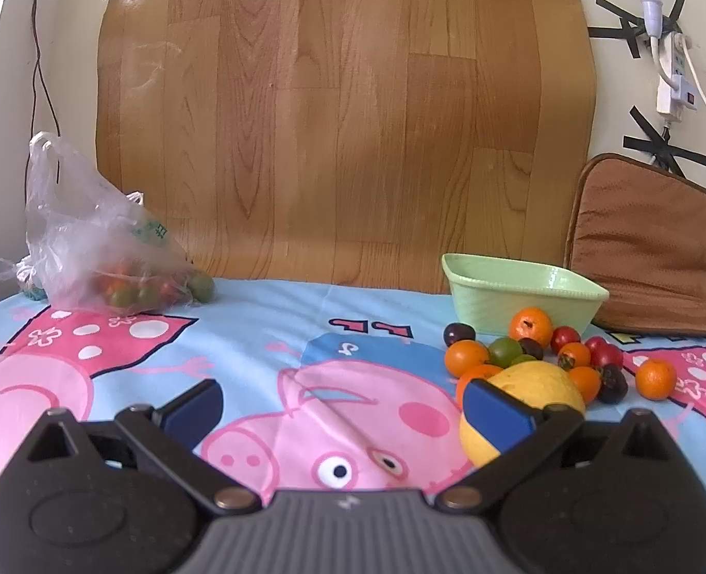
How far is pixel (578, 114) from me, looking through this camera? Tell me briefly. The camera depth at pixel (578, 114) is 41.8 centimetres.
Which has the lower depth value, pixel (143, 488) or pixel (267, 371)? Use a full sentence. Of the two, pixel (143, 488) and pixel (267, 371), the one nearest the camera is pixel (143, 488).
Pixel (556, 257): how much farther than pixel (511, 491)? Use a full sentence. How much farther pixel (556, 257) is than pixel (511, 491) from the camera: 44.6 centimetres.
